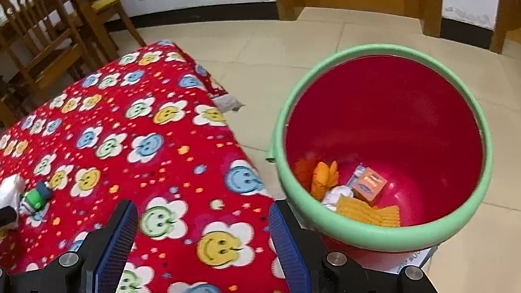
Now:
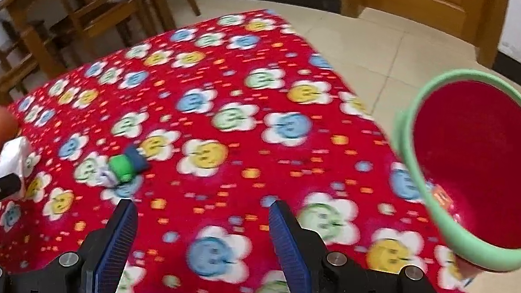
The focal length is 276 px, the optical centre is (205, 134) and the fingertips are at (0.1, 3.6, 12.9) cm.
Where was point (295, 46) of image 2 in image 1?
[171, 72]
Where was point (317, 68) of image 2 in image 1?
[184, 88]
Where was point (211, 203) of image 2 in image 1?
[87, 216]
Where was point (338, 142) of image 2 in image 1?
[182, 152]
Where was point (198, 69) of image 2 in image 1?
[95, 109]
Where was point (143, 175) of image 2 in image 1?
[50, 202]
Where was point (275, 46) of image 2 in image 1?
[155, 76]
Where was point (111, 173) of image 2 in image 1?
[27, 203]
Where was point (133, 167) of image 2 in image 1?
[42, 197]
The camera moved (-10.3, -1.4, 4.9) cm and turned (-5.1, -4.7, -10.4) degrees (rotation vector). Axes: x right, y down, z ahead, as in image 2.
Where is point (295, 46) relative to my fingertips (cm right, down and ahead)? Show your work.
In image 1: (171, 72)
Lens distortion: too large to triangulate
Estimated depth ~ 30.0 cm
Right of the camera ~ 10.6 cm
Down from the camera ~ -10.2 cm
From the fingertips = (right, down, depth) - fingertips = (10.6, -10.2, 30.0) - (0.1, 3.6, 12.9) = (10.5, -13.8, 17.1) cm
Would the fingertips close on that exact spot? no
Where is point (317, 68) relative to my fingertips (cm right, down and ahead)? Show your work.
In image 1: (184, 88)
Lens distortion: too large to triangulate
Estimated depth ~ 26.2 cm
Right of the camera ~ 11.6 cm
Down from the camera ~ -6.8 cm
From the fingertips = (right, down, depth) - fingertips = (11.6, -6.8, 26.2) - (0.1, 3.6, 12.9) = (11.5, -10.4, 13.3) cm
Would the fingertips close on that exact spot? no
